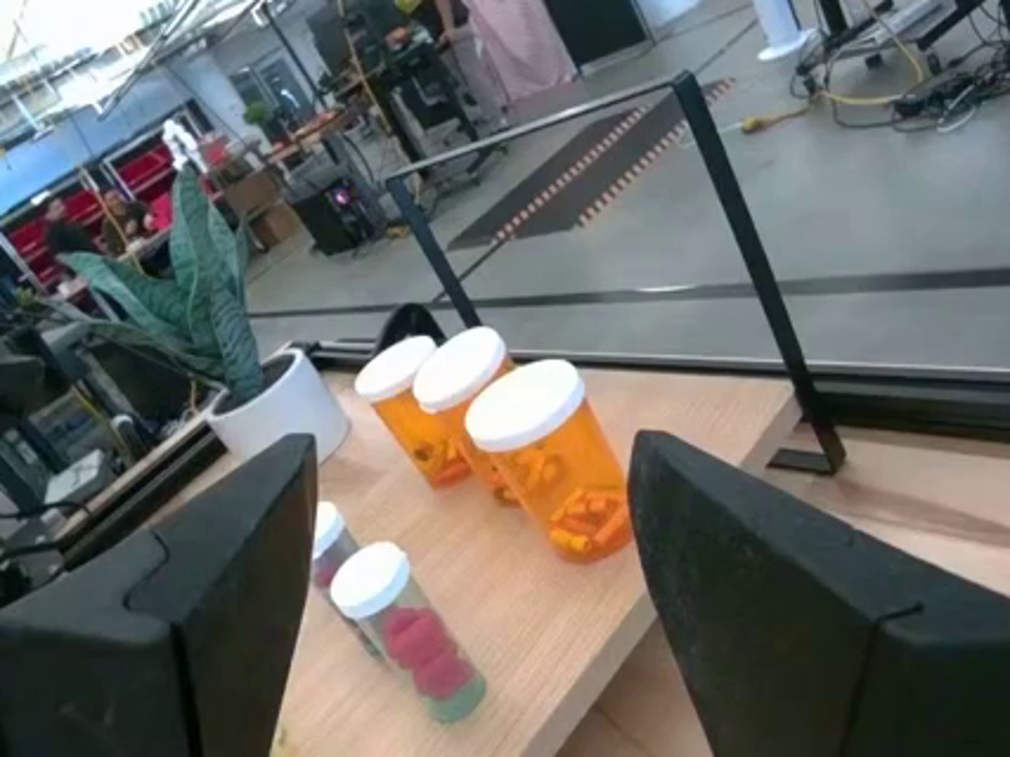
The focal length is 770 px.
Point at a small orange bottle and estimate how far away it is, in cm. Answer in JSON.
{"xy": [533, 426], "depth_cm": 26.7}
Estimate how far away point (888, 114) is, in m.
2.522
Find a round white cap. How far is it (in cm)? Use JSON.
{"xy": [386, 377], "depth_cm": 37.8}
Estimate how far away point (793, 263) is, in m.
2.137
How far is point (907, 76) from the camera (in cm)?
257.9
